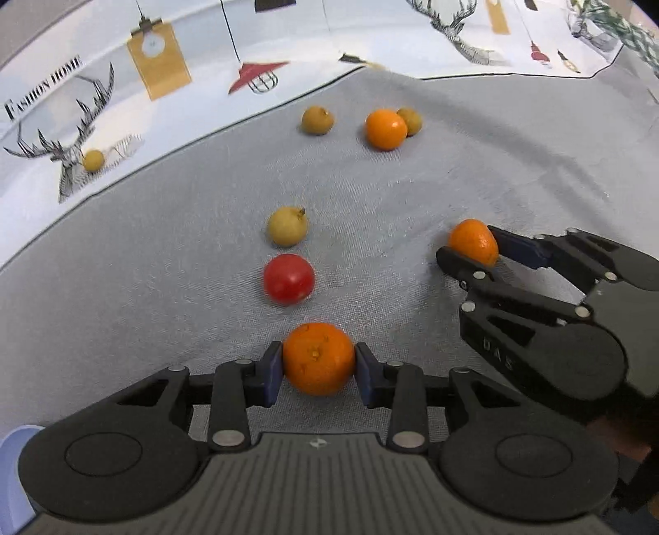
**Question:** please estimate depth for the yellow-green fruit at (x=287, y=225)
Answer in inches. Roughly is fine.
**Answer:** 8

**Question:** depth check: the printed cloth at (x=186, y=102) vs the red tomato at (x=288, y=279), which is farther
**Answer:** printed cloth

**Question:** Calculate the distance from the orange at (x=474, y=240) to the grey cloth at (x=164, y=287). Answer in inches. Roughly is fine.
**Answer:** 8

